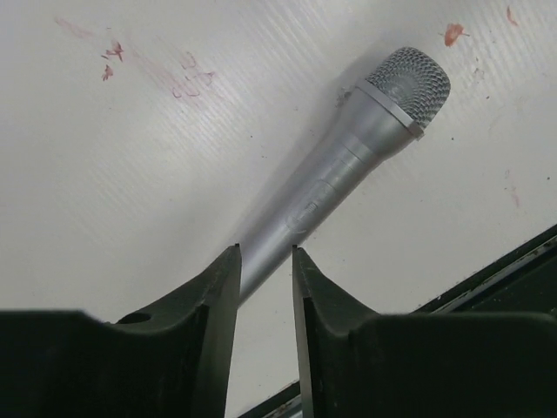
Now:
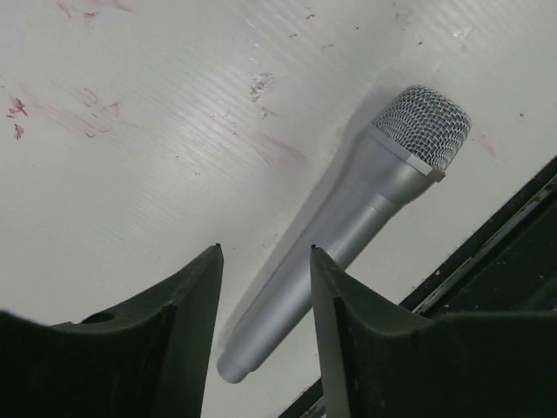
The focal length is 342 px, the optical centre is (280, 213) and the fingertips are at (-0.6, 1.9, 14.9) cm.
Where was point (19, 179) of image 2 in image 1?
[91, 117]
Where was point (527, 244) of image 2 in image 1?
[520, 289]
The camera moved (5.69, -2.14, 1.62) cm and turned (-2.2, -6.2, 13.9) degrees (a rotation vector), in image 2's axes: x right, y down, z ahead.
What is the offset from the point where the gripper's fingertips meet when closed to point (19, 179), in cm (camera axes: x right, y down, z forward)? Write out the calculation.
In image 1: (91, 117)
Lens distortion: small
Corrected for the turn = (91, 117) rotated by (2.2, 6.2, -13.9) degrees = (117, 150)
Shift in x = 117 - 19 = 98 px
Pixels from centre = 117 - 280 = -163 px
Depth = (focal length * move right - pixels from centre * move ahead) / shift = (342 * 5.69 - (-163) * 1.62) / 98 = (1945.98 - (-264.06)) / 98 = 2210.04 / 98 = 22.6 cm
Right of the camera: about -17.5 cm
Down from the camera: about -2.2 cm
From the fingertips = (right, down, depth) - fingertips = (-17.5, -2.2, 22.6) - (-0.6, 1.9, 14.9) = (-16.9, -4.1, 7.7) cm
Between the fingers? no
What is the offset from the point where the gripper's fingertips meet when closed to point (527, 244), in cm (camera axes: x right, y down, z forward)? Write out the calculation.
In image 1: (520, 289)
Lens distortion: small
Corrected for the turn = (520, 289) rotated by (2.2, 6.2, -13.9) degrees = (589, 212)
Shift in x = 589 - 527 = 62 px
Pixels from centre = 589 - 280 = 309 px
Depth = (focal length * move right - pixels from centre * move ahead) / shift = (342 * 5.69 - 309 * 1.62) / 62 = (1945.98 - 500.58) / 62 = 1445.4 / 62 = 23.3 cm
Right of the camera: about 17.1 cm
Down from the camera: about 2.2 cm
From the fingertips = (right, down, depth) - fingertips = (17.1, 2.2, 23.3) - (-0.6, 1.9, 14.9) = (17.7, 0.3, 8.4) cm
Between the fingers? no
